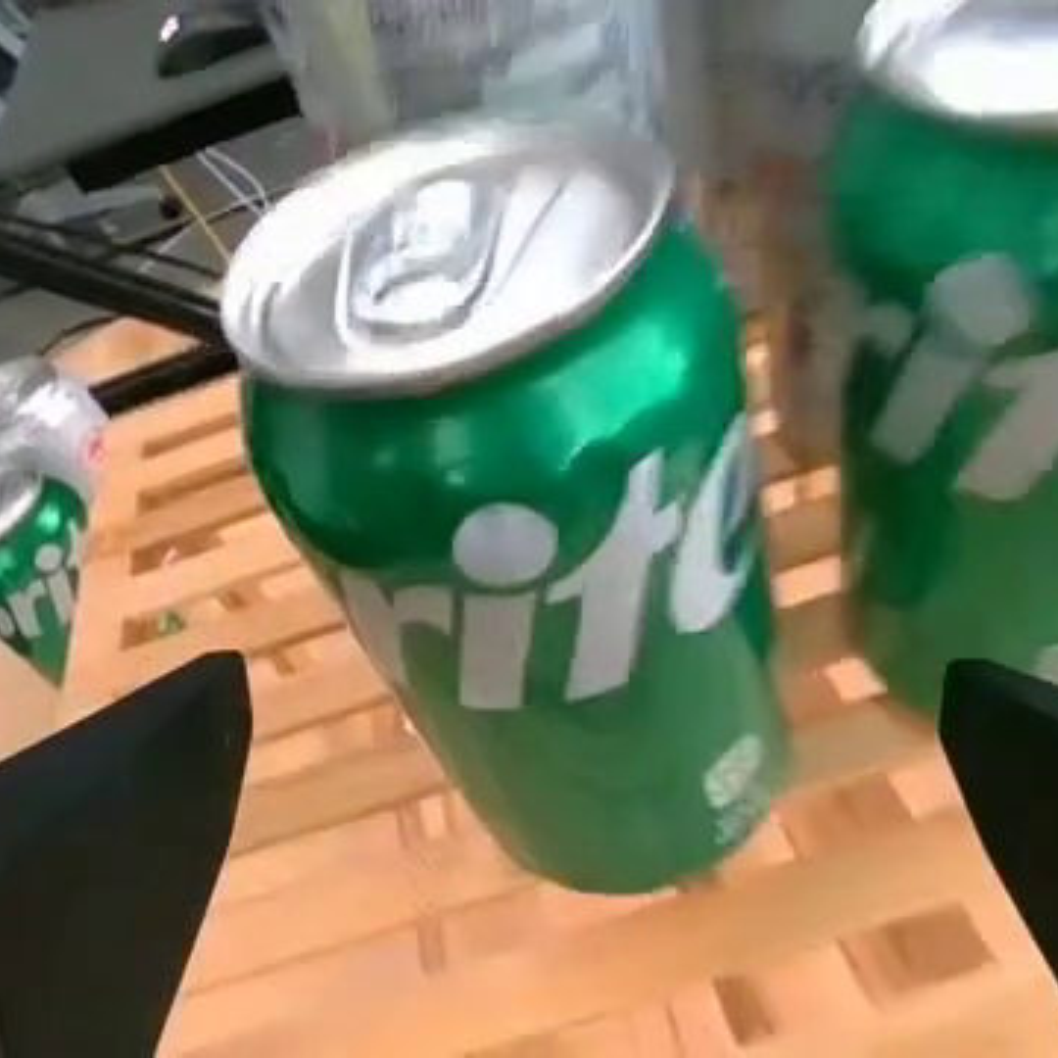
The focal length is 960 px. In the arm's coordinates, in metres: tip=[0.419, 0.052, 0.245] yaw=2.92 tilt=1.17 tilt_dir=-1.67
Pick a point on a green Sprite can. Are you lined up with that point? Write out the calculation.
Green Sprite can: at (483, 324)
Where the gripper would land, going straight down: (719, 963)
Gap right in the picture ≈ -0.005 m
Gap up in the picture ≈ 0.020 m
Picture right, in the arm's axes = (cos(yaw), sin(yaw)) = (cos(2.92), sin(2.92)) = (-0.976, 0.220)
Picture up, in the arm's axes = (-sin(yaw), cos(yaw)) = (-0.220, -0.976)
Move = gap right × picture right + gap up × picture up = -0.005 × (-0.976, 0.220) + 0.020 × (-0.220, -0.976) = (0.000, -0.021) m
Target = tip + move = (0.419, 0.052) + (0.000, -0.021) = (0.419, 0.031) m
Distance to move = √(0.000² + (-0.021)²) = 0.021 m
Lined up (within 0.02 m)? 0.021 ≥ 0.02, so no
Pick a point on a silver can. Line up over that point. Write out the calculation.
Silver can: at (24, 412)
Where the gripper would land, going straight down: (719, 963)
Gap right in the picture ≈ -0.289 m
Gap up in the picture ≈ 0.288 m
Picture right, in the arm's axes = (cos(yaw), sin(yaw)) = (cos(2.92), sin(2.92)) = (-0.976, 0.220)
Picture up, in the arm's axes = (-sin(yaw), cos(yaw)) = (-0.220, -0.976)
Move = gap right × picture right + gap up × picture up = -0.289 × (-0.976, 0.220) + 0.288 × (-0.220, -0.976) = (0.219, -0.345) m
Target = tip + move = (0.419, 0.052) + (0.219, -0.345) = (0.638, -0.293) m
Distance to move = √(0.219² + (-0.345)²) = 0.409 m
Lined up already (within 0.02 m)? 0.409 ≥ 0.02, so no
